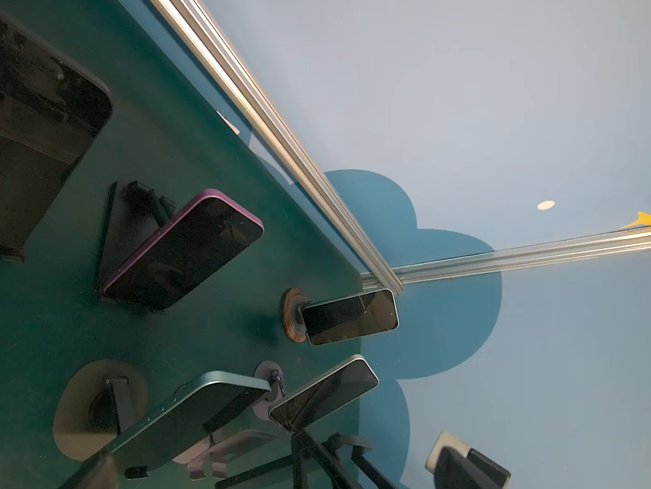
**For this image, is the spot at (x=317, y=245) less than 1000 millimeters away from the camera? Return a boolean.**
true

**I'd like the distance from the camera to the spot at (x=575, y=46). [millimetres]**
422 millimeters

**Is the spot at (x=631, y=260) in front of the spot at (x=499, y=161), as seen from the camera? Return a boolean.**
false

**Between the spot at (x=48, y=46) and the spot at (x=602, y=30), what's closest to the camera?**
the spot at (x=48, y=46)

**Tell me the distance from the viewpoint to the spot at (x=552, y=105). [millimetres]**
481 millimeters

